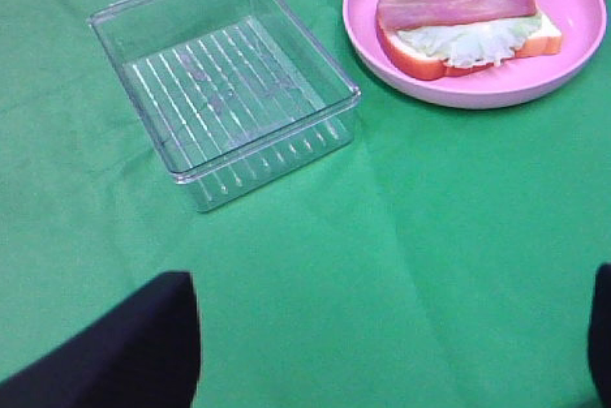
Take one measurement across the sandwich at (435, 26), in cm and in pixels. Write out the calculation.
Actual size ~ 12.9 cm
Endpoints: (379, 40), (535, 3)
Size in the image = sqrt((535 - 379)**2 + (40 - 3)**2) = 160 px
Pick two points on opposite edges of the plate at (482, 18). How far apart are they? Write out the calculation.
Actual size ~ 20.7 cm
Endpoints: (344, 18), (606, 18)
Size in the image = 606 - 344 = 262 px
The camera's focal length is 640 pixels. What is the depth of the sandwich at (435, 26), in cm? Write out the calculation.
Depth = focal length * actual size / size in the image = 640 * 12.9 / 160 = 51.6 cm
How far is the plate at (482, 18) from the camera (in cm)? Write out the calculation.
Depth = focal length * actual size / size in the image = 640 * 20.7 / 262 = 50.6 cm
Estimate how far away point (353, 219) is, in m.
0.424
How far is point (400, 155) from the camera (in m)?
0.458
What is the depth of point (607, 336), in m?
0.113
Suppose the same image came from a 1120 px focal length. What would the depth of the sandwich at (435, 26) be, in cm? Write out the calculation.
Depth = focal length * actual size / size in the image = 1120 * 12.9 / 160 = 90.3 cm
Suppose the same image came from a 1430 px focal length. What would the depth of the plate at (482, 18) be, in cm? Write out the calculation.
Depth = focal length * actual size / size in the image = 1430 * 20.7 / 262 = 113.0 cm
